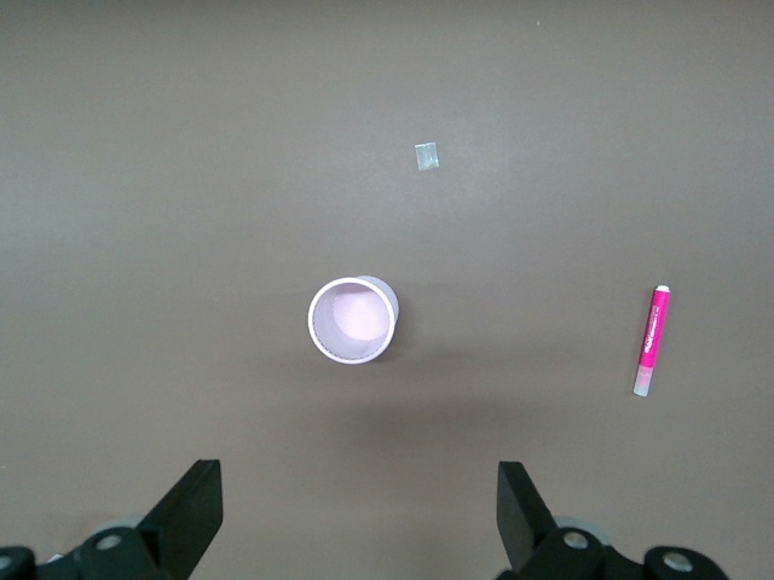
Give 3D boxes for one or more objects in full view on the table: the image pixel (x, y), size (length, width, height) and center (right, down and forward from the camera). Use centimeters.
1. white cup: [352, 320], [9.4, 8.6, 8.7], [-3.1, 3.0, 53.0] cm

